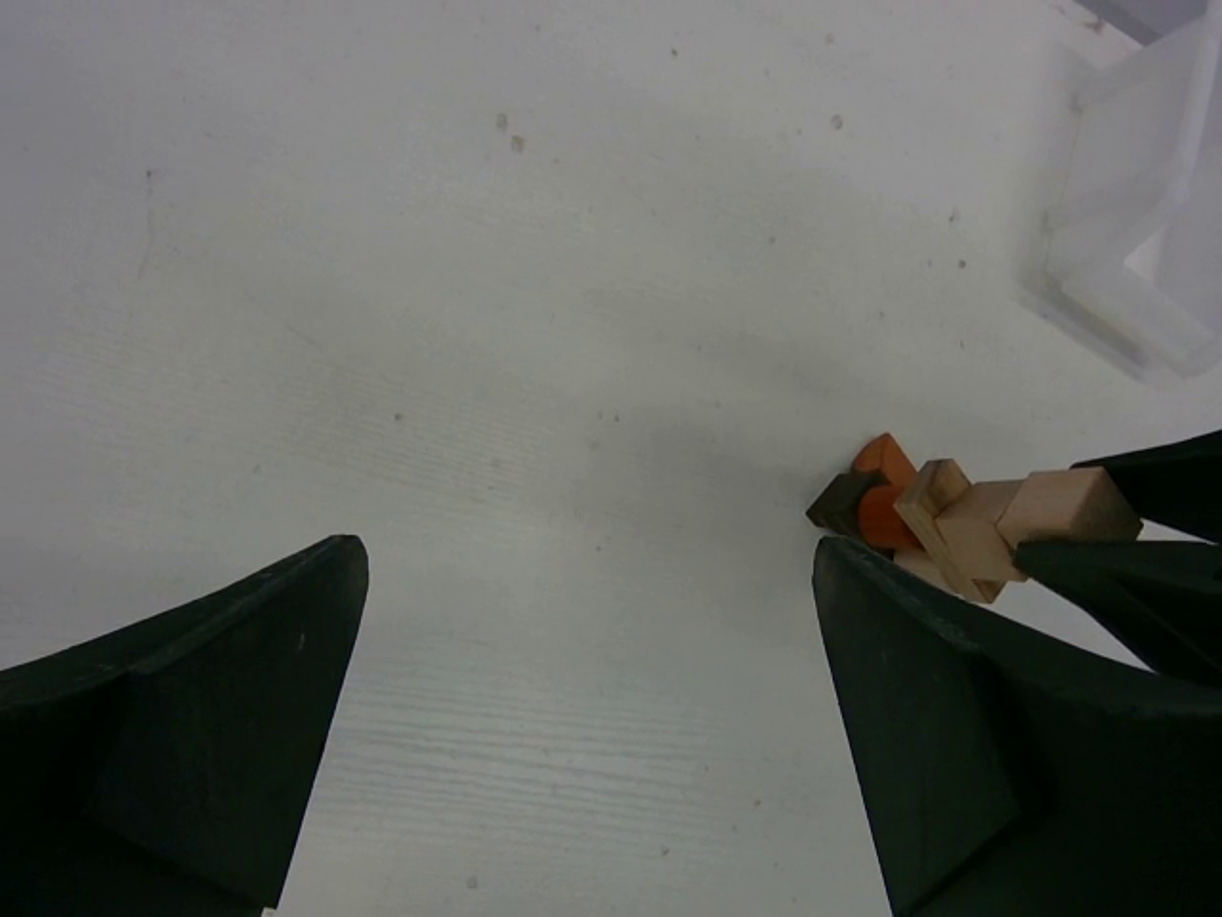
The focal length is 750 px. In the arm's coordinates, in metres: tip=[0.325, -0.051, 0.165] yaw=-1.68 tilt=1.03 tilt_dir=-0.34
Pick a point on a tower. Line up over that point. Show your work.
Tower: pixel (955, 526)
Going straight down, the gripper lands at: (448, 581)
Offset right in the picture ≈ 0.191 m
Offset up in the picture ≈ 0.024 m
Picture right, in the arm's axes = (cos(yaw), sin(yaw)) = (cos(-1.68), sin(-1.68)) = (-0.109, -0.994)
Picture up, in the arm's axes = (-sin(yaw), cos(yaw)) = (0.994, -0.109)
Move = offset right × picture right + offset up × picture up = 0.191 × (-0.109, -0.994) + 0.024 × (0.994, -0.109) = (0.003, -0.192) m
Target = tip + move = (0.325, -0.051) + (0.003, -0.192) = (0.328, -0.243) m
Distance to move = √(0.003² + (-0.192)²) = 0.192 m
Lined up before the move (within 0.02 m)? 0.192 ≥ 0.02, so no
